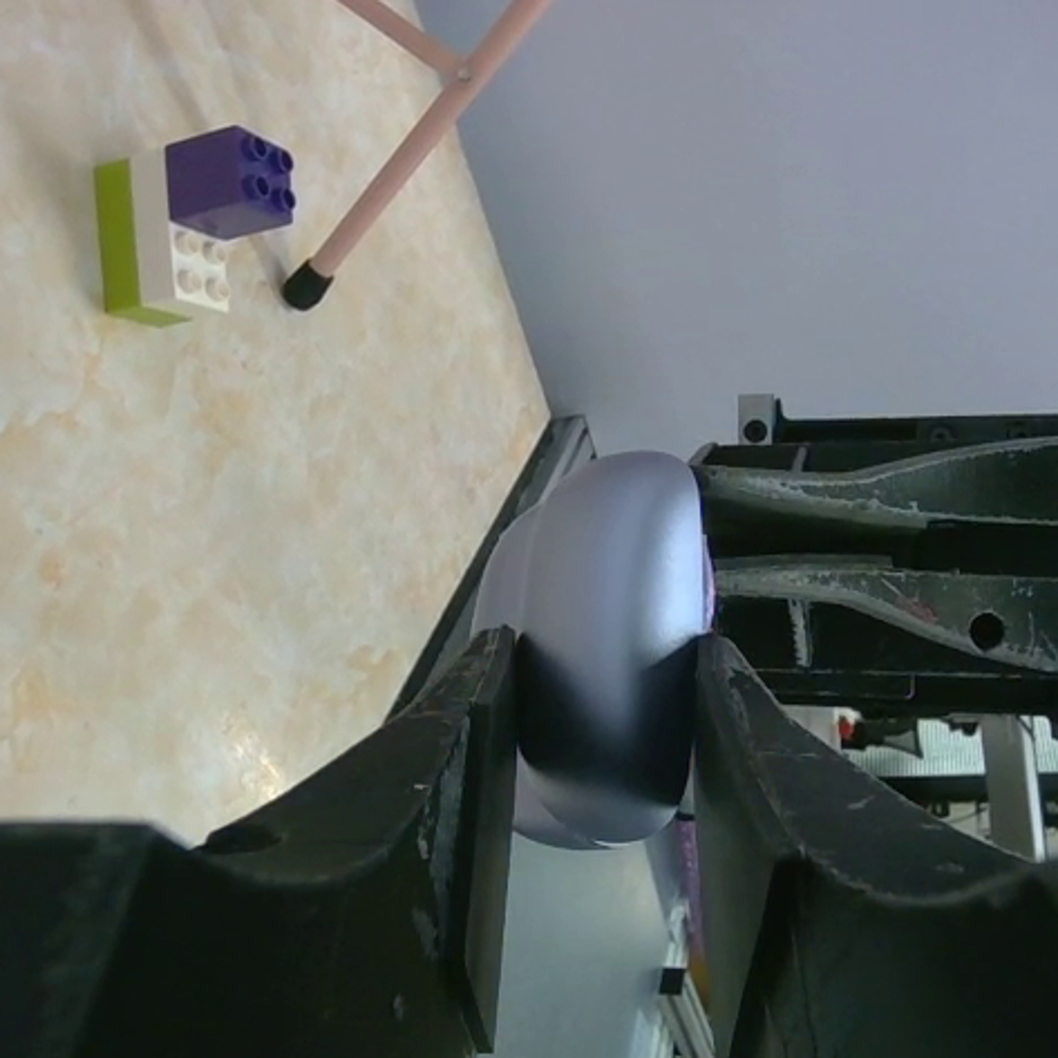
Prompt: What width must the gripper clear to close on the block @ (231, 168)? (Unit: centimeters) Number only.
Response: 5

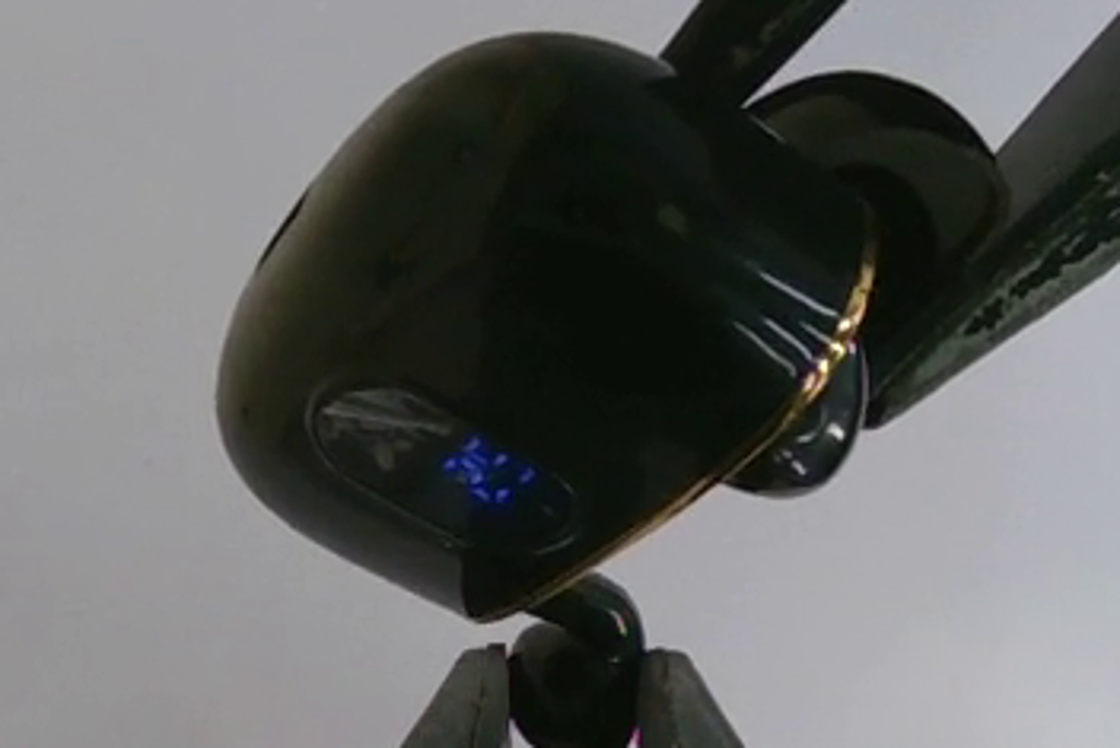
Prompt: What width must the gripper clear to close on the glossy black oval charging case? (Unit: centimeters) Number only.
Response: 4

